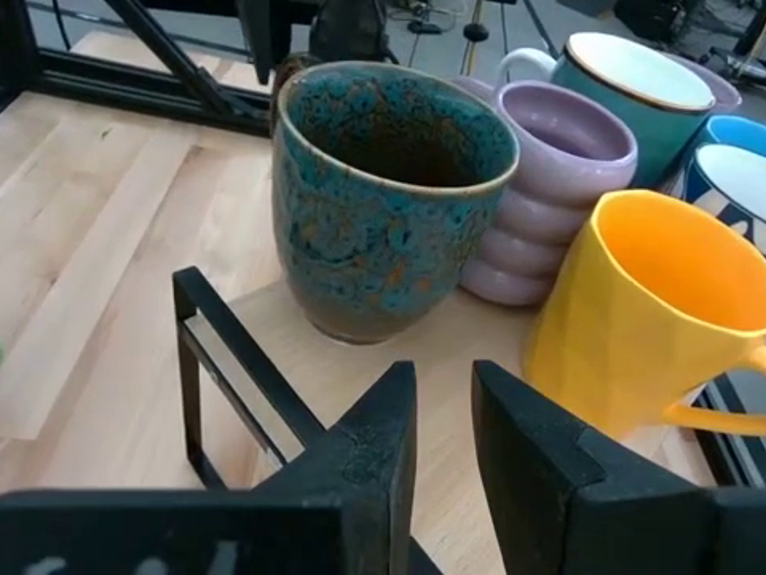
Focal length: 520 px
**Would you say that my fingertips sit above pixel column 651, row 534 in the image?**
Yes.

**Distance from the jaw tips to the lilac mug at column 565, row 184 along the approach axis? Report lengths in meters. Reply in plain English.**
The approach depth from the fingertips to the lilac mug at column 565, row 184 is about 0.149 meters.

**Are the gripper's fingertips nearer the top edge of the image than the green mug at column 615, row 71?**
No.

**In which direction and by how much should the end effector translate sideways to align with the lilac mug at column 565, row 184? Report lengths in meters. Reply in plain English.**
Measured left/right from the fingertips, the lilac mug at column 565, row 184 sits 0.067 meters to the right.

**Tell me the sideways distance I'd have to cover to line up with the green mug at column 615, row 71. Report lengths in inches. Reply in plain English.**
The left/right gap between the gripper fingers and the green mug at column 615, row 71 measures 4.4 inches to the right.

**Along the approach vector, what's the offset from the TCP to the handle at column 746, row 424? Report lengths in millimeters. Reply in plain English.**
Measured along the approach axis, the fingertips are short of the handle at column 746, row 424 by 95 millimeters.

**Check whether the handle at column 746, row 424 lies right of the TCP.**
yes

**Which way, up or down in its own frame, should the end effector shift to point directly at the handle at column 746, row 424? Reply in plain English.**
In the gripper's own frame, the vertical direction toward the handle at column 746, row 424 is down.

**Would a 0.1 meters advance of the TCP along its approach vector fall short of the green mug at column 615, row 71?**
yes

